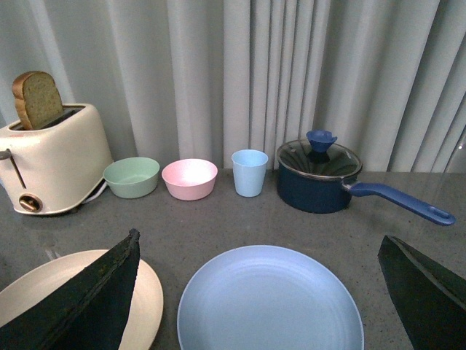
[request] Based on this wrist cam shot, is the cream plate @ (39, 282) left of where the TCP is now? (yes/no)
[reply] Yes
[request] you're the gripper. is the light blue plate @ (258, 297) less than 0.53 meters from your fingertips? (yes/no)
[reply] Yes
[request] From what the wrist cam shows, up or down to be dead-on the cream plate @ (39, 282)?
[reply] Down
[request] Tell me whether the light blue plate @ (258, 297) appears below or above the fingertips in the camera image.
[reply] Below
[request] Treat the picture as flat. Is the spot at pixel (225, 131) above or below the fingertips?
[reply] Above
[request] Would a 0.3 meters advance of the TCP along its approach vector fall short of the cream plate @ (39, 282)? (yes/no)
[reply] No
